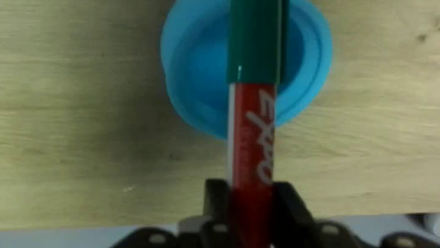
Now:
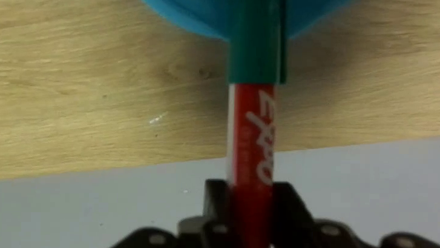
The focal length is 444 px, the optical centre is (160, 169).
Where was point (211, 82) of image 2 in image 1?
[177, 165]
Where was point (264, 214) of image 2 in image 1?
on the gripper
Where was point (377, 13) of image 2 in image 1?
[287, 130]
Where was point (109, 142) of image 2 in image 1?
[87, 204]
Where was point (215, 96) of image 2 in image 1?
[178, 174]
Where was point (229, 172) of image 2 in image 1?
on the gripper
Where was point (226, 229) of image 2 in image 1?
on the gripper
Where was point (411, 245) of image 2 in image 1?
on the gripper
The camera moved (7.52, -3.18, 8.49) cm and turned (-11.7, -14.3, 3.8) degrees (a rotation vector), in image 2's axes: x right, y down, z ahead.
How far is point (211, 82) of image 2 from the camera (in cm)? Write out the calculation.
Same point in image 1: (177, 165)
Lens distortion: small
Corrected for the turn = (177, 165) rotated by (11.7, 14.3, -3.8) degrees = (290, 65)
Shift in x = 290 - 211 = 79 px
Pixels from centre = 290 - 160 = 130 px
Depth = (focal length × move right - pixels from centre × move ahead) / shift = (444 × 7.52 - 130 × 8.49) / 79 = (3338.88 - 1103.7) / 79 = 2235.18 / 79 = 28.3 cm
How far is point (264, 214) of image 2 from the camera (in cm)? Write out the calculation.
Same point in image 1: it moves with the camera, so can't triangulate
Depth by eye ≈ 15.4 cm
